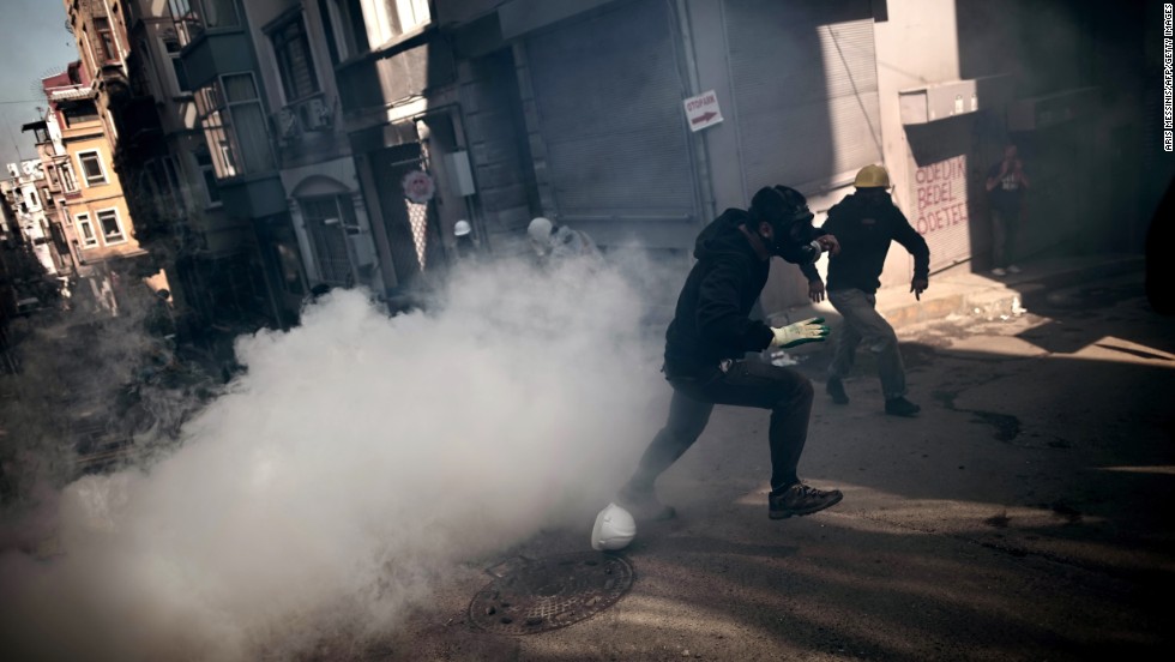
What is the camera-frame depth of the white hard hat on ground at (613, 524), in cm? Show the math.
Edges: (613, 502), (613, 551)
Actual size across the line of sight ≈ 27.7 cm
Size in pixels = 551 - 502 = 49 px
Focal length ≈ 710 px
Depth = focal length · actual size / size in pixels = 710 · 27.7 / 49 = 401.4 cm
